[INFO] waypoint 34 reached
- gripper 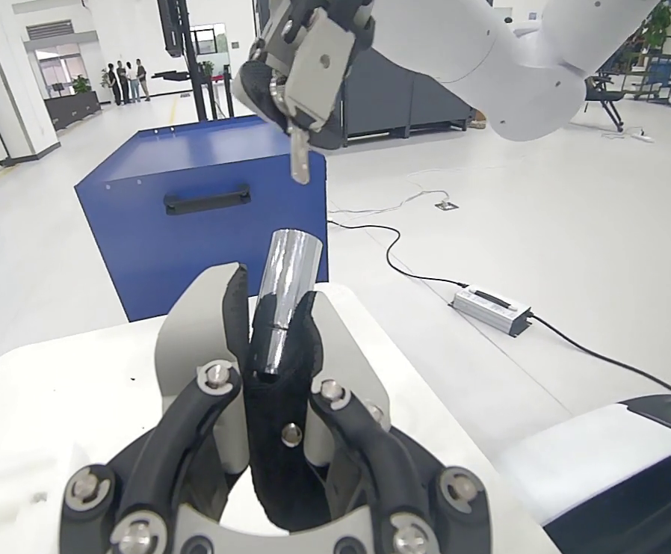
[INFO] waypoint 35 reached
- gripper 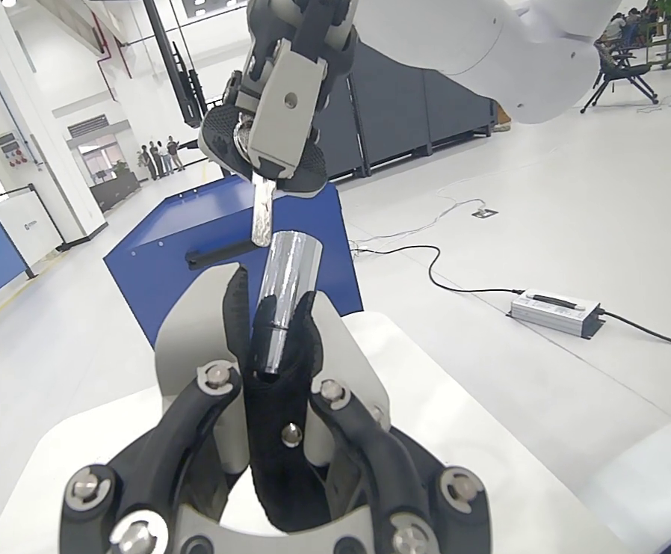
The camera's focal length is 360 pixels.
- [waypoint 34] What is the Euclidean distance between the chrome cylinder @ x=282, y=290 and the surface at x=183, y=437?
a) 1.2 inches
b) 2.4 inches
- b
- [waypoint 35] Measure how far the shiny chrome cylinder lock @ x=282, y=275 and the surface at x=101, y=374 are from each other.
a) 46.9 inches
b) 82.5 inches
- b
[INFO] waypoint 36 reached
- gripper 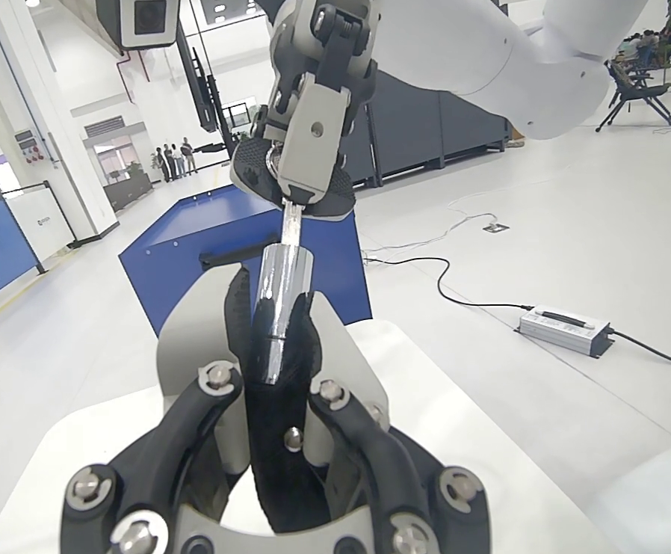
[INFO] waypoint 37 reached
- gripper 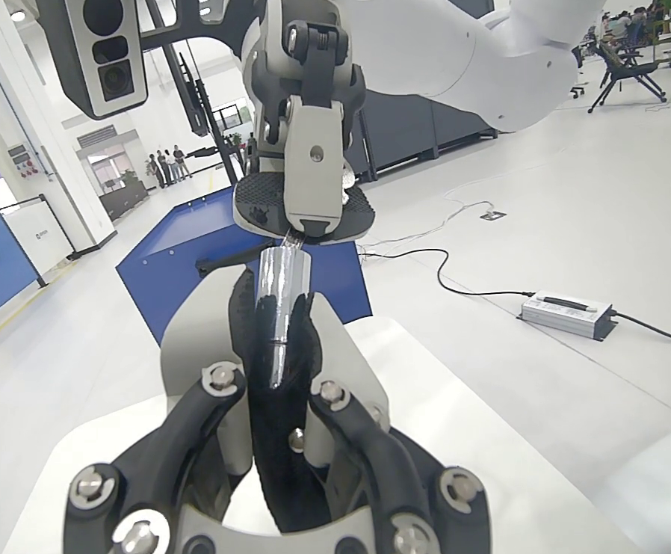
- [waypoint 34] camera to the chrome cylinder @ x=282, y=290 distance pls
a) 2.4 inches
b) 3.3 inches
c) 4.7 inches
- c
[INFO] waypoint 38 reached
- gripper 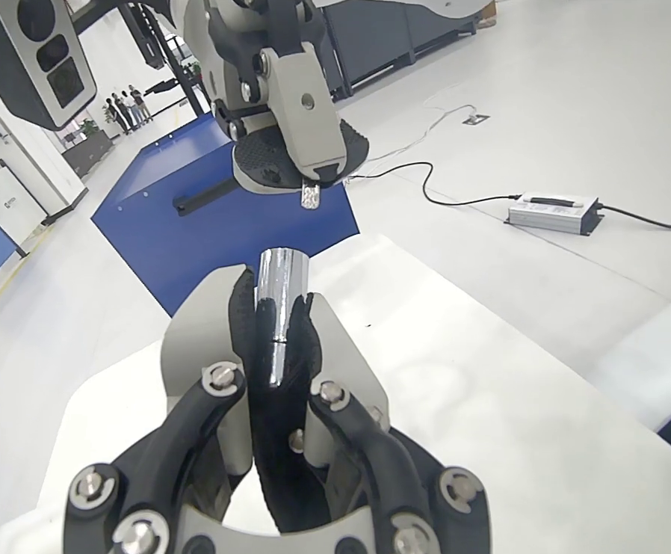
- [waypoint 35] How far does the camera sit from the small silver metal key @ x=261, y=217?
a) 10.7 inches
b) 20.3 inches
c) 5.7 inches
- c
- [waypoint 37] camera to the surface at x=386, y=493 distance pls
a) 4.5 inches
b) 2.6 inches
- b
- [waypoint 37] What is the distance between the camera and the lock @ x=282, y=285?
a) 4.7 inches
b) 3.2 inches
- a
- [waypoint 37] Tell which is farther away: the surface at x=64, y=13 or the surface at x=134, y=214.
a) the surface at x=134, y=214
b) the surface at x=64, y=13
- a
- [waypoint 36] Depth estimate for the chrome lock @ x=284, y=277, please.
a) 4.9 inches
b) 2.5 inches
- a
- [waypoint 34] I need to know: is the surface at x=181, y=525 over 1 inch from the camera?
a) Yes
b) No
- a
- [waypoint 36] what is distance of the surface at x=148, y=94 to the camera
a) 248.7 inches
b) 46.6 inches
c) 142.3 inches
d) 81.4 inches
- a
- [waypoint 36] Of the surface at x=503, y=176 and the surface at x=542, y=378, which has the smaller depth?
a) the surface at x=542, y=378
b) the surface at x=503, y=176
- a
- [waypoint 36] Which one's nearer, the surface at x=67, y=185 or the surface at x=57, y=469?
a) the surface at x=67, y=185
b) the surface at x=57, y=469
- b
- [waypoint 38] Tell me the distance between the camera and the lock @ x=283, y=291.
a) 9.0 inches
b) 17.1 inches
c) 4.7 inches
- c
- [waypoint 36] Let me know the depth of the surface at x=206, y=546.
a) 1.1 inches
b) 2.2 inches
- b
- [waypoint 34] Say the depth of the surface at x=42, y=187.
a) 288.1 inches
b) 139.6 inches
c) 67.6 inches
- b
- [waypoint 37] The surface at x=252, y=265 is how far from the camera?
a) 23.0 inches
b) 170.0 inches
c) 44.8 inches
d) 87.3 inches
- a
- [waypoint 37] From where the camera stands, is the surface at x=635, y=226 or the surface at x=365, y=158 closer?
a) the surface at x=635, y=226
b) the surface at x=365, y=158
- a
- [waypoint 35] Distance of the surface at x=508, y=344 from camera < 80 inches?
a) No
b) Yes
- b
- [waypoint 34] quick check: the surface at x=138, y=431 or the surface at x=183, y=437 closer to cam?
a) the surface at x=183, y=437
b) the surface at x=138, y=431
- a
